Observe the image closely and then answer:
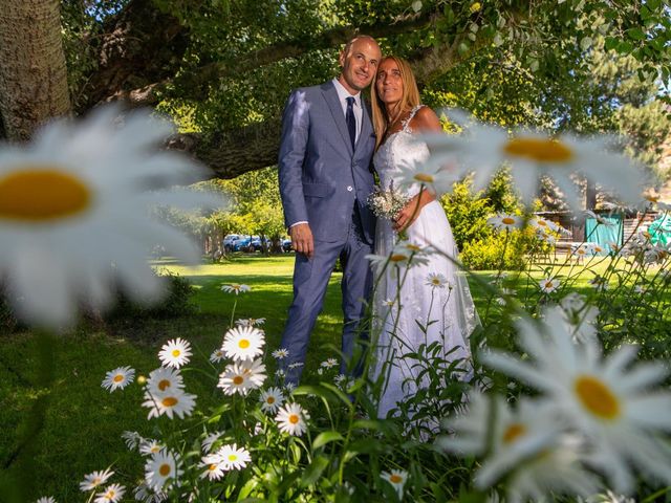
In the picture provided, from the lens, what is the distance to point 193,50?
6.45 meters

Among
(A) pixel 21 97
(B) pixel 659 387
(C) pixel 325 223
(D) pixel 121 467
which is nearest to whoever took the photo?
(B) pixel 659 387

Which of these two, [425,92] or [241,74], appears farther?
[425,92]

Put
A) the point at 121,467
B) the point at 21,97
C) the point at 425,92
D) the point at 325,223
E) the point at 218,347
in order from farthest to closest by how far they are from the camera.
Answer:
the point at 425,92, the point at 218,347, the point at 21,97, the point at 325,223, the point at 121,467

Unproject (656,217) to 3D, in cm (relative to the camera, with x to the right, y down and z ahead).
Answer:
(141, -15, 267)

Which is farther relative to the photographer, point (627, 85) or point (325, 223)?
point (627, 85)

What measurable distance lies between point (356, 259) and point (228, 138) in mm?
3030

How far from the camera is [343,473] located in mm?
1185

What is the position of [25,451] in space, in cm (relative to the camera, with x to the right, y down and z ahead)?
(-21, 14, 42)

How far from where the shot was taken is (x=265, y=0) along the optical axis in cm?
564

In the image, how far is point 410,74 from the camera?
3.38 metres

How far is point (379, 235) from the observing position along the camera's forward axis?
332 centimetres

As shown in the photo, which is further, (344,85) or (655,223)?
(344,85)

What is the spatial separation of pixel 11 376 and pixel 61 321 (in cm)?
453

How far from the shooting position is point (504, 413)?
46cm

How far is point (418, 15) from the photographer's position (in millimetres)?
5398

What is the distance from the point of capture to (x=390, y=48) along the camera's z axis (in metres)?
6.20

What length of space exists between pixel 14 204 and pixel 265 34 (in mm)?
5831

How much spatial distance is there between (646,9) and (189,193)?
3842 mm

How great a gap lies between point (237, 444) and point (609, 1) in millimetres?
3766

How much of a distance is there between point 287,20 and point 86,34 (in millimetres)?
1876

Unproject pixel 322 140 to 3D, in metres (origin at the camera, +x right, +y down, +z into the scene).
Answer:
(-0.07, -0.60, 3.31)

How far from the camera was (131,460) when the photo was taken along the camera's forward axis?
2645mm
